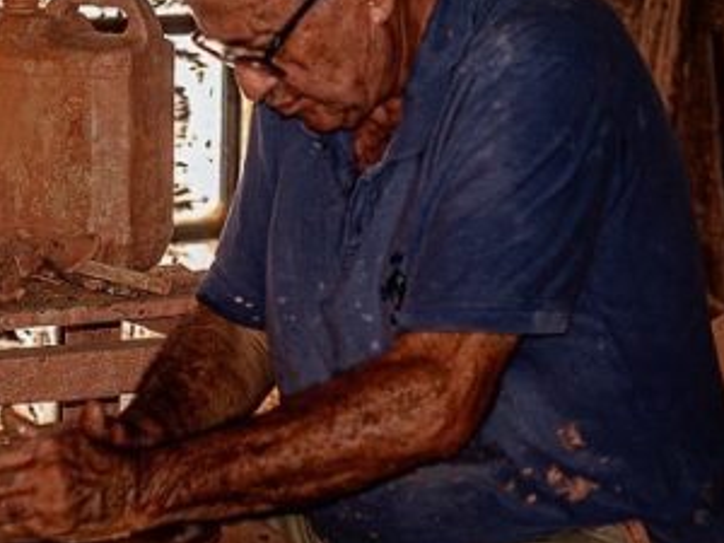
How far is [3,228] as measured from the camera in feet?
18.7

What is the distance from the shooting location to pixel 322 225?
428cm

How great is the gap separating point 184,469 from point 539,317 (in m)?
0.53

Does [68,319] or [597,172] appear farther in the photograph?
[68,319]

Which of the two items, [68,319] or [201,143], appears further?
[201,143]

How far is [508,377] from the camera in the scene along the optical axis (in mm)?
4055

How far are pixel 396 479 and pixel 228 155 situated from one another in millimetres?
3014

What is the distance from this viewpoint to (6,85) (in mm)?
5680

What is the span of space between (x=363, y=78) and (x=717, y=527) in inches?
32.6

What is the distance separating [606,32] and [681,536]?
2.39 feet

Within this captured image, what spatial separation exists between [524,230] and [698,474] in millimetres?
497

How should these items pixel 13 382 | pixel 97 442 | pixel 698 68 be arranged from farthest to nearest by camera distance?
pixel 698 68
pixel 13 382
pixel 97 442

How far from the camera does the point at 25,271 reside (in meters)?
5.39

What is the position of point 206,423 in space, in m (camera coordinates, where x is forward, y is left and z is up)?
(4.43, 0.24, -0.24)

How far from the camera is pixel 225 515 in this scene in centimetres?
392

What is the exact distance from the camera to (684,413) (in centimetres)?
413

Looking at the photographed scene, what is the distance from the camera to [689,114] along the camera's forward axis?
6834 mm

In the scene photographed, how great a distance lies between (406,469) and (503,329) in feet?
0.77

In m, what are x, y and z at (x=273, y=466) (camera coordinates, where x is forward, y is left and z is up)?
(3.87, 0.12, -0.27)

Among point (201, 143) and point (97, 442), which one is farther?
point (201, 143)

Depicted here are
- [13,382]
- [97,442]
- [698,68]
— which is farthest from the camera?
[698,68]

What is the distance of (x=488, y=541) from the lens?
4.08 m

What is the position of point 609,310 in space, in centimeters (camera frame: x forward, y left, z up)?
(406, -35, -5)
